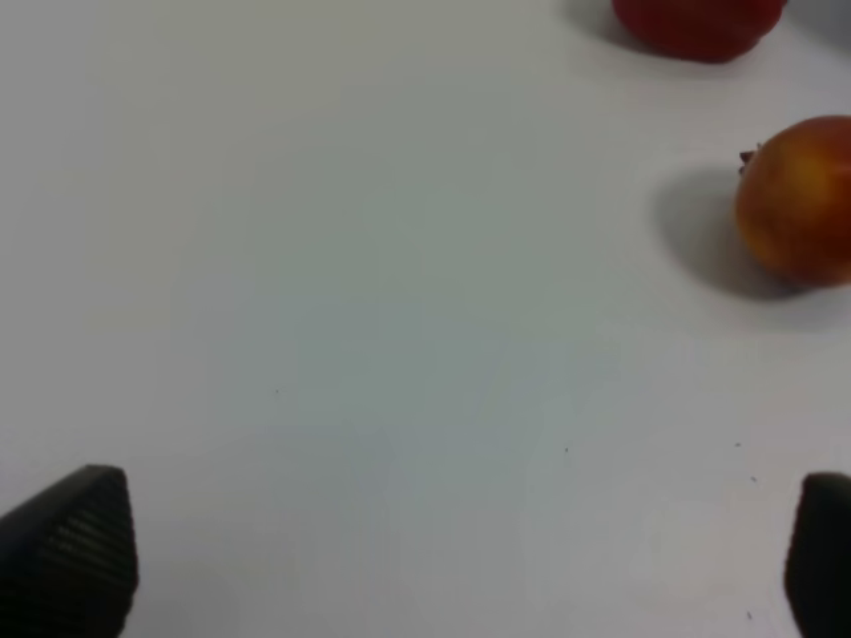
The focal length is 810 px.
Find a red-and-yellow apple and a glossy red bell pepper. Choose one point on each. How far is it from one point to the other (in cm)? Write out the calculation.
Red-and-yellow apple: at (799, 201), depth ≈ 36.9 cm
Glossy red bell pepper: at (698, 23), depth ≈ 47.1 cm
Gap in the image plane ≈ 11.7 cm
Depth gap = 47.1 − 36.9 = 10.2 cm
Total distance = √(gap in the image plane² + depth gap²) = √(11.7² + 10.2²) = 15.5 cm
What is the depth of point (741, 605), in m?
0.322
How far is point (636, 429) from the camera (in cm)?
36.4
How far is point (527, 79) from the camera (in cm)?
49.3
